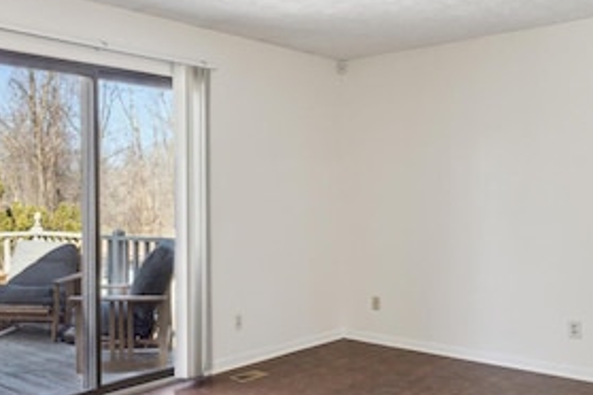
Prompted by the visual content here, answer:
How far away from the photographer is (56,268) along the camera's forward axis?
13.5 ft

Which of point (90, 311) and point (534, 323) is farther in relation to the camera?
point (534, 323)

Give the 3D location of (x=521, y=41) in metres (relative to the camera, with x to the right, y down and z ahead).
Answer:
(1.57, -1.11, 5.08)

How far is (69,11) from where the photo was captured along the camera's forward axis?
12.3 ft

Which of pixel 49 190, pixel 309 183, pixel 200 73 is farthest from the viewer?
pixel 309 183

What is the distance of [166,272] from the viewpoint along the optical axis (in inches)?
181

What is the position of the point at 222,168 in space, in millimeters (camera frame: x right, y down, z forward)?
(-557, -204, 4750)

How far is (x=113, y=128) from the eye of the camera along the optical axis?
420 cm

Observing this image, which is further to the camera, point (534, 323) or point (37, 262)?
point (534, 323)

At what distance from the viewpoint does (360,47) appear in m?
5.48

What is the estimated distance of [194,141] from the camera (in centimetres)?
453

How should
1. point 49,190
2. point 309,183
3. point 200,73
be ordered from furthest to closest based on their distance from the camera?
point 309,183 > point 200,73 > point 49,190

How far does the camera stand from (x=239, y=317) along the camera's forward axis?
4887mm

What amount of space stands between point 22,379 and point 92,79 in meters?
1.96

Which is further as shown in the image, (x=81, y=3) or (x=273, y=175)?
(x=273, y=175)

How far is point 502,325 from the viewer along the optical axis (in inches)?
202

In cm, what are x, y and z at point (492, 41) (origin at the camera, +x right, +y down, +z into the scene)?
(140, -115, 522)

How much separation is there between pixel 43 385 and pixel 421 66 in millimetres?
3774

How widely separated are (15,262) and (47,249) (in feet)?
0.69

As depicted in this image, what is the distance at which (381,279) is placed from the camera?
576cm

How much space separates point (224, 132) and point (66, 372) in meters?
2.00

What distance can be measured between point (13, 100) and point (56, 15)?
55cm

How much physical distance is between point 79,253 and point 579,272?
132 inches
